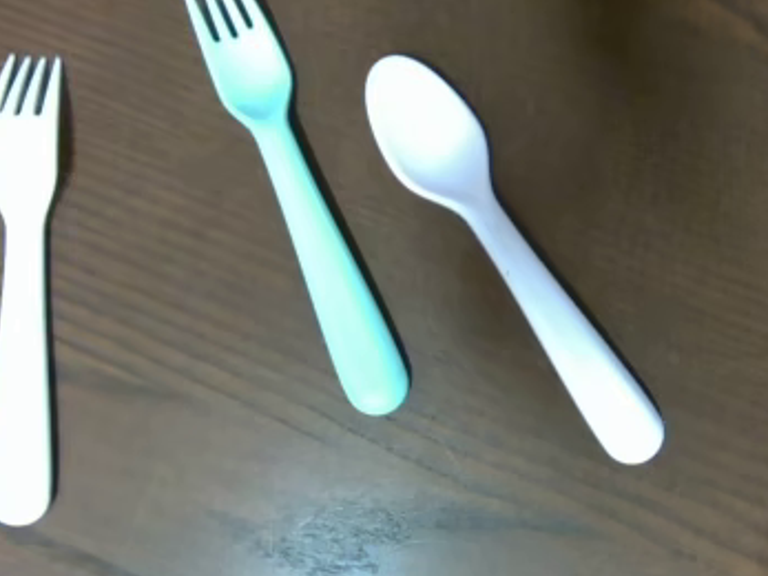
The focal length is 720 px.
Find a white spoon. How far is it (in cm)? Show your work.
Pixel: (430, 134)
Opposite edges: (379, 61), (644, 459)
Apparent size = sqrt((644 - 379)^2 + (459 - 61)^2) = 478 px
True size ≈ 16.5 cm
Depth = focal length * true size / apparent size = 720 * 16.5 / 478 = 24.9 cm
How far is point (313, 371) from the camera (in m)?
0.250
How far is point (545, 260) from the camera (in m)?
0.251
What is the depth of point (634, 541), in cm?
25.5
